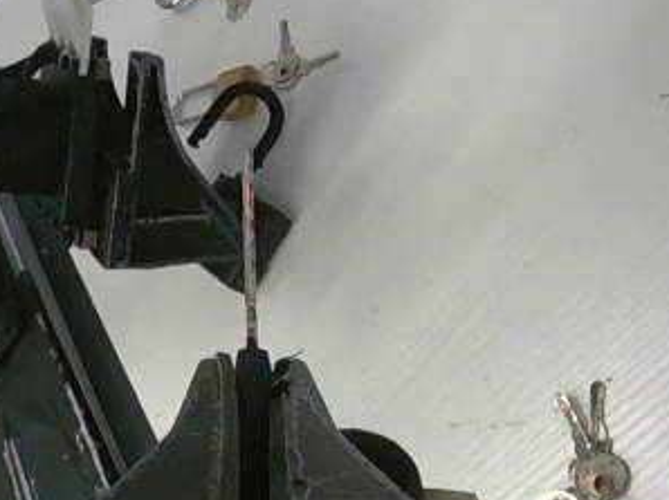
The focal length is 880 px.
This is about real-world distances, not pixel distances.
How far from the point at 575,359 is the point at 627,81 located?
120 mm

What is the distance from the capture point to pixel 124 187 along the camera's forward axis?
39.0 centimetres

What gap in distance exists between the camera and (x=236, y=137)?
1.723 feet

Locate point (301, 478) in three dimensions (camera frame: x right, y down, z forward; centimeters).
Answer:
(-0.3, 2.4, 9.1)

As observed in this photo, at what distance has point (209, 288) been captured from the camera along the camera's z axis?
50.2 centimetres

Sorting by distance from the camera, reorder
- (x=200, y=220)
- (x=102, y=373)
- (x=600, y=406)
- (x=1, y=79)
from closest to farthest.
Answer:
(x=600, y=406) → (x=1, y=79) → (x=200, y=220) → (x=102, y=373)

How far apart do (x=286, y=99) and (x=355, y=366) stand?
0.171 m

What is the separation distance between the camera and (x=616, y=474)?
331 mm

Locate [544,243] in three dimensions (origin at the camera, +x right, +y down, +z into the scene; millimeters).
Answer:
(89, -3, 380)

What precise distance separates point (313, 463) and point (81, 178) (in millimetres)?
320

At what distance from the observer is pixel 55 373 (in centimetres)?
56.5

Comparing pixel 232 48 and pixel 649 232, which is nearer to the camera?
pixel 649 232

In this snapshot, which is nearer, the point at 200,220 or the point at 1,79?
the point at 1,79

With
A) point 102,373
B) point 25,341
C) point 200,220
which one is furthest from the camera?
point 25,341

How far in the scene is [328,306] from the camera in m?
0.443

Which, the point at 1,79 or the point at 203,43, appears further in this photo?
the point at 203,43

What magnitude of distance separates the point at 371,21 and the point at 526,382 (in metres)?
0.222

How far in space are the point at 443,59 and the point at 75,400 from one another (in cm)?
30.8

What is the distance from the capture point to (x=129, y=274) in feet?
1.813

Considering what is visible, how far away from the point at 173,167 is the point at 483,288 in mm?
152

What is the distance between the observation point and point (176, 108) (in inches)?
22.41

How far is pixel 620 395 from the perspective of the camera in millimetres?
341

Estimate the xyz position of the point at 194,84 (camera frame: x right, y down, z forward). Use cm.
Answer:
(-9.1, -10.7, 56.6)
